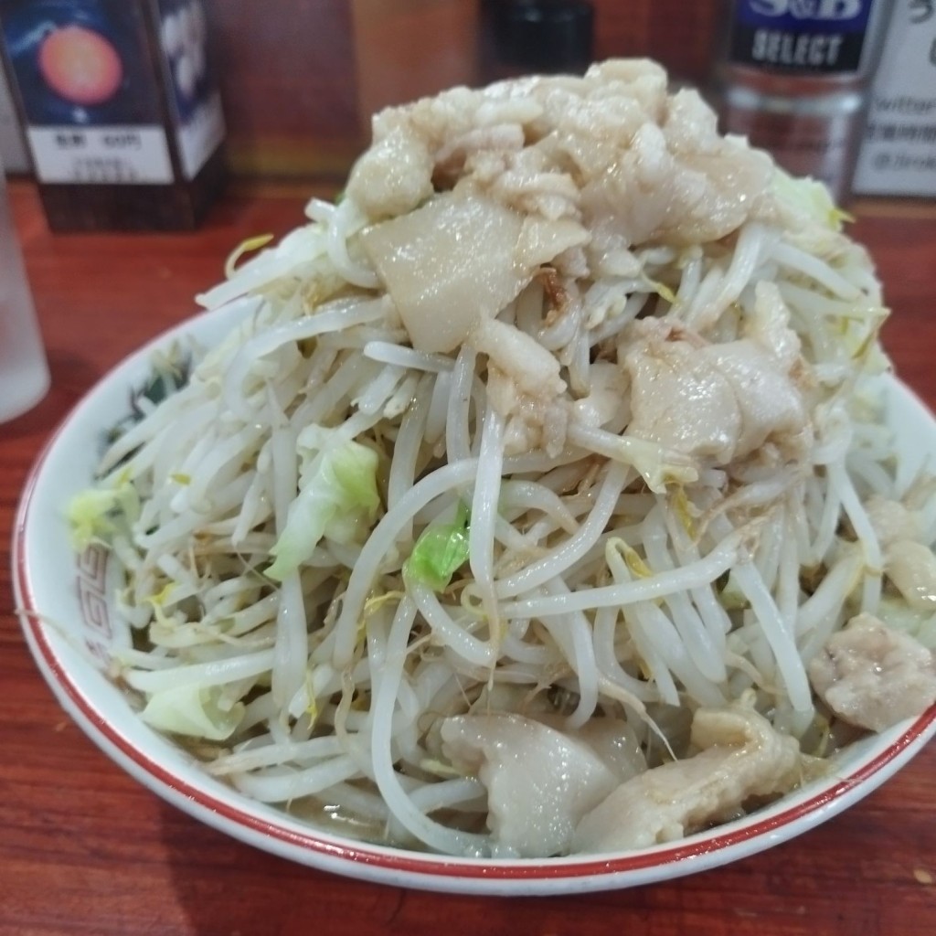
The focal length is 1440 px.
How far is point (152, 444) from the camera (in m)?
0.406
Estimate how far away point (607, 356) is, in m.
0.352
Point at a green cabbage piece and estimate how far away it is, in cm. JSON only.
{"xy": [326, 496], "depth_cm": 33.5}
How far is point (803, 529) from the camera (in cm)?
36.3
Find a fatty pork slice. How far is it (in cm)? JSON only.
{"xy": [696, 783], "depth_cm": 31.9}
